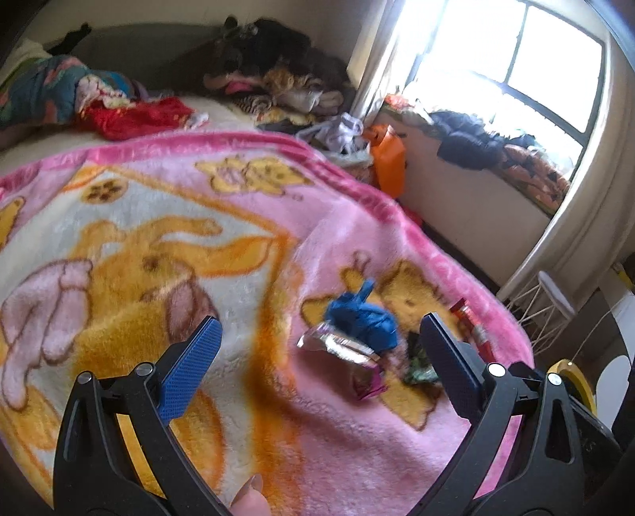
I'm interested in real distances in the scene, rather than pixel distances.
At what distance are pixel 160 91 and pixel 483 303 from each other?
200.7 cm

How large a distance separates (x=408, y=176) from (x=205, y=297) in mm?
1632

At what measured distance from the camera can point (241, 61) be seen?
1.063 metres

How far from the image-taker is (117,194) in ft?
0.888

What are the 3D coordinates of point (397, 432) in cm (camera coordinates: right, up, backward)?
(6.1, -13.8, -14.2)

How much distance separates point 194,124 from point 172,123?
2.82 inches

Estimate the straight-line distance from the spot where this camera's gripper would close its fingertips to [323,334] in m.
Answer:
0.062

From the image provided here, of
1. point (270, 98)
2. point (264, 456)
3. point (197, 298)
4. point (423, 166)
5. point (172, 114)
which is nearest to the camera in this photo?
point (264, 456)

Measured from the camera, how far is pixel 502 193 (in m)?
1.095

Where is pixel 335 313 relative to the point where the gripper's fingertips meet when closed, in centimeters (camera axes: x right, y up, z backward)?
(1.6, -2.0, -8.6)

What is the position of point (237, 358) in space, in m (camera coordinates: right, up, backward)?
(-0.056, -0.073, -0.152)

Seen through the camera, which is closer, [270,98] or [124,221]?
[124,221]

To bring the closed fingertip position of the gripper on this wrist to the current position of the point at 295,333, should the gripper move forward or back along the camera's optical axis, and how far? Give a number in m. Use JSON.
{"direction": "forward", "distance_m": 0.062}

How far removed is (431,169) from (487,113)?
3.228 ft

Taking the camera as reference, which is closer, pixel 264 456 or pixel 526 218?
pixel 264 456

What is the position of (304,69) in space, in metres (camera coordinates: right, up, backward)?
(-0.084, 1.141, -1.210)

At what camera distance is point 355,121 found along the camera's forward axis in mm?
1310

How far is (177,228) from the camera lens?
25.3cm

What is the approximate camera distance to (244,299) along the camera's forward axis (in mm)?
210

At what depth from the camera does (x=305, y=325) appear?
0.207 meters

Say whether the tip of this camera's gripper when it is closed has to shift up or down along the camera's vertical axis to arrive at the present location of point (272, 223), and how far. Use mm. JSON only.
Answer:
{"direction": "up", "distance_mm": 74}

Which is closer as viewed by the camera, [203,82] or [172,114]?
[172,114]

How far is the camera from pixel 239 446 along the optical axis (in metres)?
0.112

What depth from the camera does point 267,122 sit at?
4.432ft

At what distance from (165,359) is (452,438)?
23.1cm

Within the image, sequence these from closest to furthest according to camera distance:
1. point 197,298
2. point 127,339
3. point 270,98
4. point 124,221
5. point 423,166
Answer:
point 127,339, point 197,298, point 124,221, point 270,98, point 423,166

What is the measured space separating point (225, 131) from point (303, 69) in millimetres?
1073
